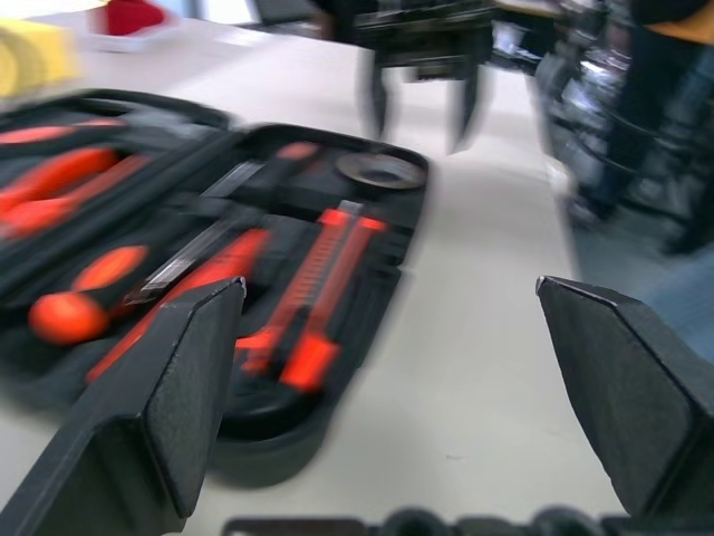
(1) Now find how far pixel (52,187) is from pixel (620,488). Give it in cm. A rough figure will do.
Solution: approx 27 centimeters
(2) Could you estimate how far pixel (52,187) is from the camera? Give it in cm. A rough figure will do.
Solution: 23 centimeters from the camera.
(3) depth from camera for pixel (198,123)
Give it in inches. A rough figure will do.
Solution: 13 inches.
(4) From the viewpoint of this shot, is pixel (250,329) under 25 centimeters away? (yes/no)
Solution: yes
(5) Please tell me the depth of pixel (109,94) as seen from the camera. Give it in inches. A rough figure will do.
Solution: It's about 14 inches away.
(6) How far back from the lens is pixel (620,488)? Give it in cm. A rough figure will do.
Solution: 7 centimeters.
